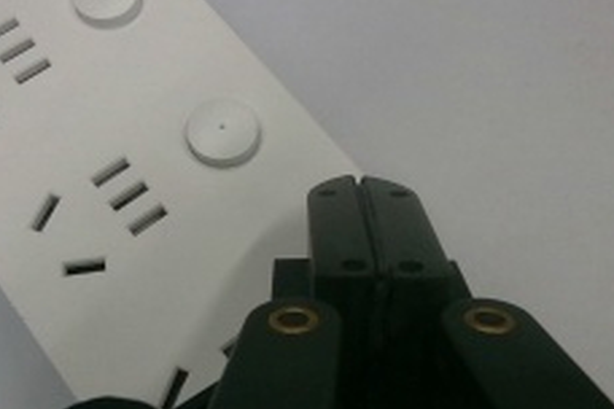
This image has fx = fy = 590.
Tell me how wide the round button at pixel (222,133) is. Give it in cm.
approx. 1.4 cm

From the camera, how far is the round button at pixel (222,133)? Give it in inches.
approx. 4.5 in

